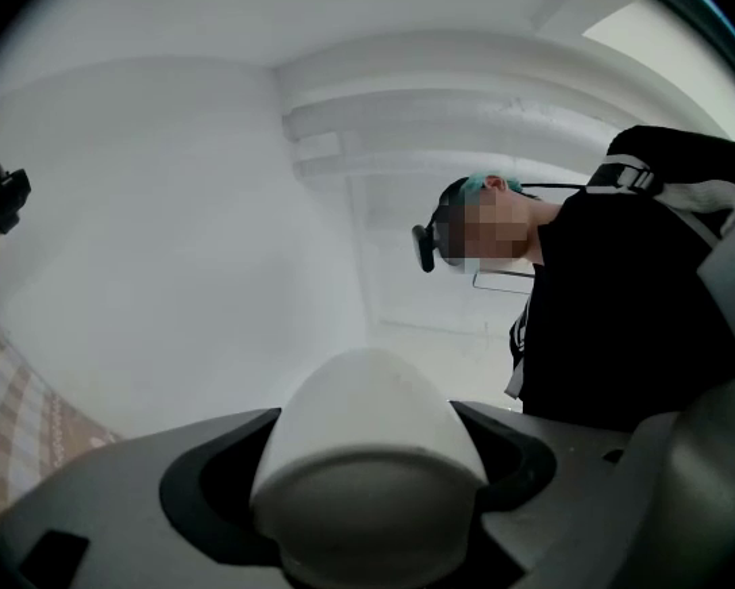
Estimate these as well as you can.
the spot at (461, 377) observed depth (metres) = 2.628
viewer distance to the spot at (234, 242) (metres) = 0.615
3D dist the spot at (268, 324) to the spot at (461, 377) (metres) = 2.746
